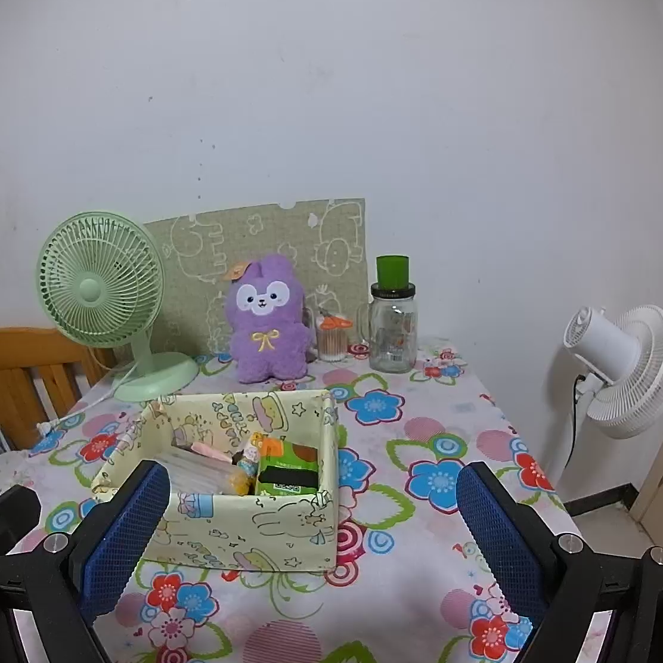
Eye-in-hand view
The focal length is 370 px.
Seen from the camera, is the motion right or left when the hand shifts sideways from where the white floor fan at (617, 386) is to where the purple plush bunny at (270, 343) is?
left

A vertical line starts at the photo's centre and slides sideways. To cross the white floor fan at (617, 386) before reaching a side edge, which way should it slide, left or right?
right

